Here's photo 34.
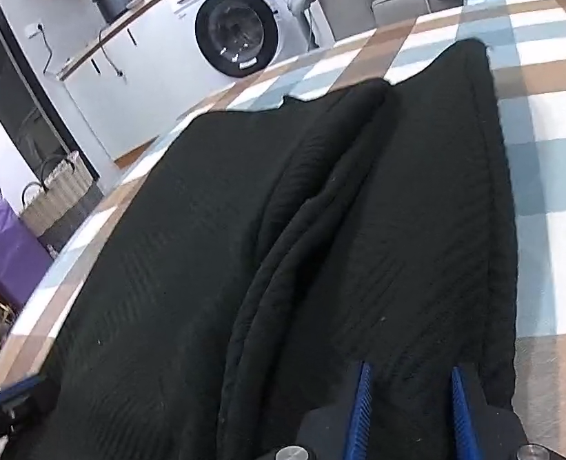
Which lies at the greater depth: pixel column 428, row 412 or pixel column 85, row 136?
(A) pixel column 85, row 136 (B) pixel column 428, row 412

A

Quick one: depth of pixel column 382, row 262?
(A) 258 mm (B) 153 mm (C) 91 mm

B

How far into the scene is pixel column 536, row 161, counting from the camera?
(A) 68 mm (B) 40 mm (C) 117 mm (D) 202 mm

D

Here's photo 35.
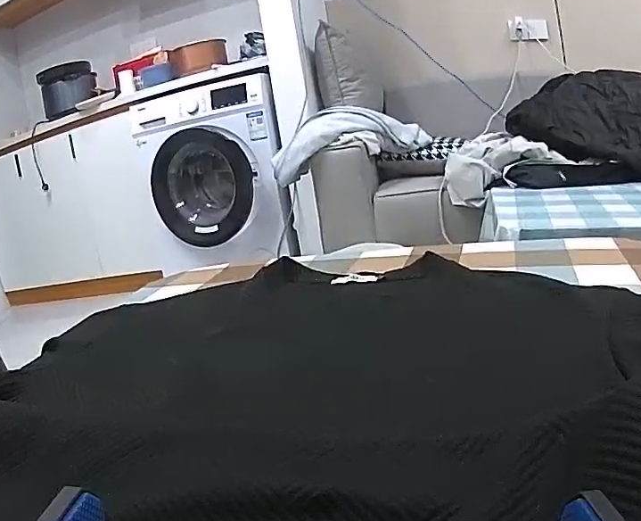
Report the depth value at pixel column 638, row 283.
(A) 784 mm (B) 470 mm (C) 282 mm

B

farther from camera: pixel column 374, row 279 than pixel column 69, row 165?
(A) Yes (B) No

B

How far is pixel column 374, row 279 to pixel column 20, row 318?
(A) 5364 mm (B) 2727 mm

B

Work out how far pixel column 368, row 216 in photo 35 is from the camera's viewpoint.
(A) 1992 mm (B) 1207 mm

A

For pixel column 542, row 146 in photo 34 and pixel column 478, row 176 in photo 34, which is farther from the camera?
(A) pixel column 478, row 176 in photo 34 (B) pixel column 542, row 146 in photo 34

B

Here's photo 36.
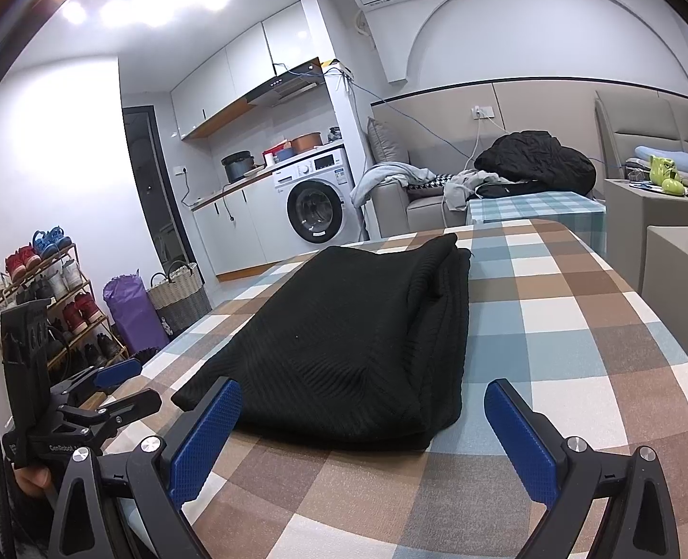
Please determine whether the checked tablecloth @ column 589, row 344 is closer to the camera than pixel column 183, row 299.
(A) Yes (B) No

A

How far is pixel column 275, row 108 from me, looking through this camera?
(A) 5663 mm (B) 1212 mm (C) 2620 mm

C

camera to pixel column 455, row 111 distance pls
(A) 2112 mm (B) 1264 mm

A

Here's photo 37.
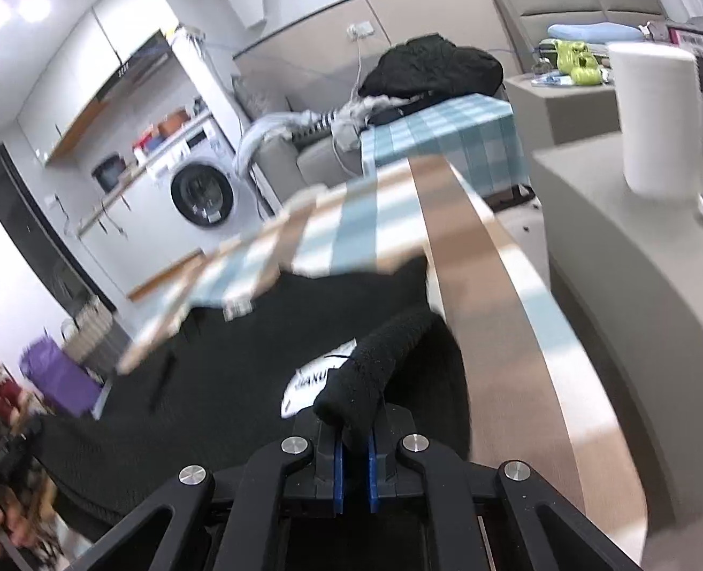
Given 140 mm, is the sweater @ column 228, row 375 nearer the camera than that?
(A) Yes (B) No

B

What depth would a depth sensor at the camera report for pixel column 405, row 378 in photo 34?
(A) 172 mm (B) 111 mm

B

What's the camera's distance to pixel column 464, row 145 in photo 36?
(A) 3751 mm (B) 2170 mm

B

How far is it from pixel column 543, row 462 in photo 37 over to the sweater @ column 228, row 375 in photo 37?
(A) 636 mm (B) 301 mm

B

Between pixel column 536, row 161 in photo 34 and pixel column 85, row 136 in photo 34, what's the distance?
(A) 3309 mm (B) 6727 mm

A

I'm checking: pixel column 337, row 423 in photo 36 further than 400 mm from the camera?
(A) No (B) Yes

A

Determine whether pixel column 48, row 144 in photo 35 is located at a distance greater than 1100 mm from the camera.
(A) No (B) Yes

B

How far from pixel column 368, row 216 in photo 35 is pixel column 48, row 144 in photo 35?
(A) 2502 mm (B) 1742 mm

B

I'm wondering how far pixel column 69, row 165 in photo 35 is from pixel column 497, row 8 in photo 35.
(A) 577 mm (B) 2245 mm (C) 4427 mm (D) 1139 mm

B

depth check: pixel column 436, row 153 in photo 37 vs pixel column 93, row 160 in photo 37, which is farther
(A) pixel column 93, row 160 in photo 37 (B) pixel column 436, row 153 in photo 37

A

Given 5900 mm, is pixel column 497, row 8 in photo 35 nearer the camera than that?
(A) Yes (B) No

A

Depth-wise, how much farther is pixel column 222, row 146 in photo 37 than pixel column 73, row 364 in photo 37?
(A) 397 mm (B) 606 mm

B

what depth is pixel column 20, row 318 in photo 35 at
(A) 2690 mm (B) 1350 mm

A

